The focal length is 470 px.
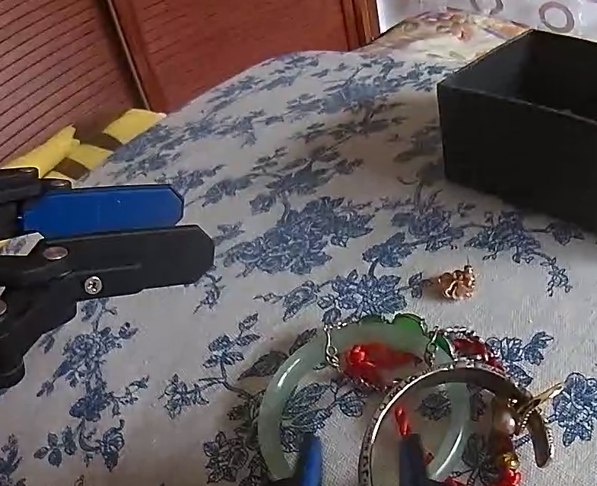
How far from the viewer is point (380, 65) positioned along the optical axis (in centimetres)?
39.5

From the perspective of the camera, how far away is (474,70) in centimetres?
22.4

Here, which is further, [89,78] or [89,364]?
[89,78]

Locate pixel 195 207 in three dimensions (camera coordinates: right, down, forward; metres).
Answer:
(-0.062, -0.023, 0.280)

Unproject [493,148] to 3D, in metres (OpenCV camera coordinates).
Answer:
(0.089, -0.047, 0.203)

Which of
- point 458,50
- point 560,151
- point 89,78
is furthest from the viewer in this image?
point 458,50

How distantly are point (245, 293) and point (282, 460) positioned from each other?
8.5 cm

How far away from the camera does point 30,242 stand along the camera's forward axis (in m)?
0.318

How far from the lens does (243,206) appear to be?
0.266 m

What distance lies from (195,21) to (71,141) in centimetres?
47.4

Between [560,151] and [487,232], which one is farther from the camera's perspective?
[487,232]

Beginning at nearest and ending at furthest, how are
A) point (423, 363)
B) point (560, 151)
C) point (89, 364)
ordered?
point (423, 363), point (560, 151), point (89, 364)

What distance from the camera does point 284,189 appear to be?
27.0cm

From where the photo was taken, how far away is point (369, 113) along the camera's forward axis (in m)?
0.324

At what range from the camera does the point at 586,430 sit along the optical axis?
12.2 cm

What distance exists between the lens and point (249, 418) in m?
0.160

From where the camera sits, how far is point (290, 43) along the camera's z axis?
1170mm

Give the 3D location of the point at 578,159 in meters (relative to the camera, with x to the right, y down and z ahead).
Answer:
(0.116, -0.041, 0.172)

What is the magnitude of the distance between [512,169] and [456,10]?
215.2cm

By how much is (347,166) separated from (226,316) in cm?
12.0

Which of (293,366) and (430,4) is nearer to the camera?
(293,366)

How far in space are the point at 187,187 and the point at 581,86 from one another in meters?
0.262

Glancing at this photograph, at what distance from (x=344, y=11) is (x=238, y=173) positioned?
1.197m
